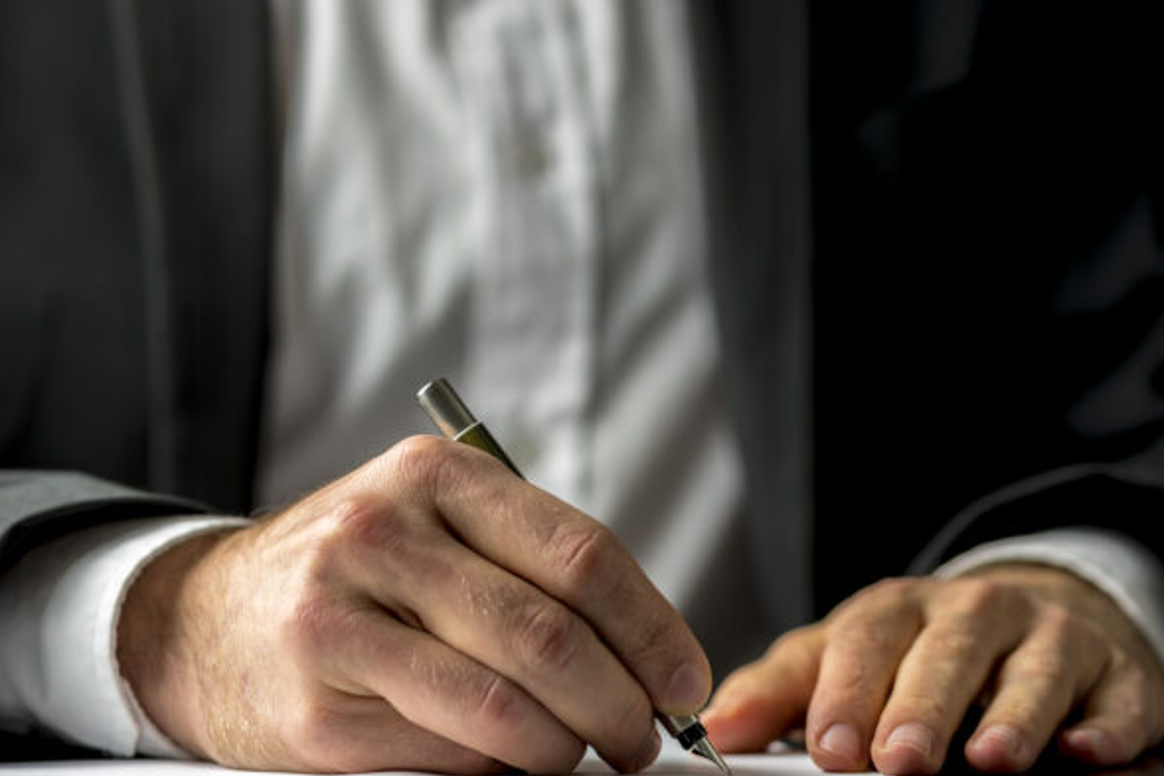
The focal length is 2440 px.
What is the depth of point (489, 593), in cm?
57.7
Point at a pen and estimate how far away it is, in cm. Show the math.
Location: (487, 443)
Endpoints: (431, 384), (728, 775)
Apparent size = √((728 − 431)² + (775 − 384)²) = 491 px
Actual size ≈ 12.5 cm
Depth = focal length × actual size ÷ apparent size = 2440 × 12.5 ÷ 491 = 62.1 cm
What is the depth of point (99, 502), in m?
0.69
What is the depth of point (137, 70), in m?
0.88
